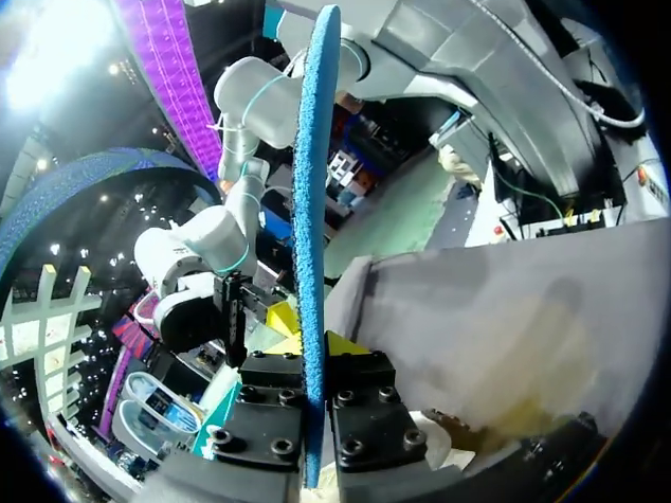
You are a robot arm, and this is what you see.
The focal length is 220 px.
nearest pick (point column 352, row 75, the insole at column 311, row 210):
The insole at column 311, row 210
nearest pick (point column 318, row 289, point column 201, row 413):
Point column 318, row 289
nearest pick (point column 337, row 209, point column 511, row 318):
Point column 511, row 318
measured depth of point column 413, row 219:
8.7 feet
